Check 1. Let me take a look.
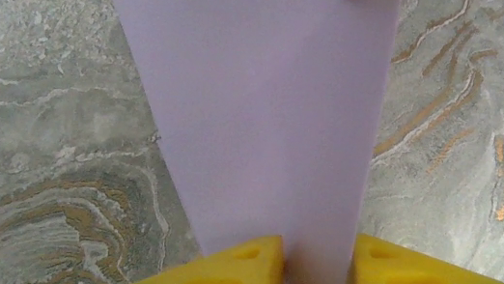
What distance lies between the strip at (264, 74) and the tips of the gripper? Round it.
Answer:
about 5 cm
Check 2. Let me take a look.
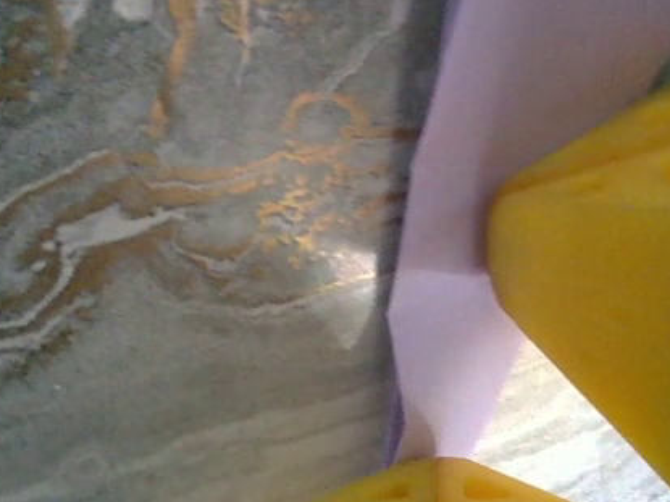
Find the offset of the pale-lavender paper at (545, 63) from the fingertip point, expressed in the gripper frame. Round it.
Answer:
1 cm right; 6 cm up; 2 cm forward
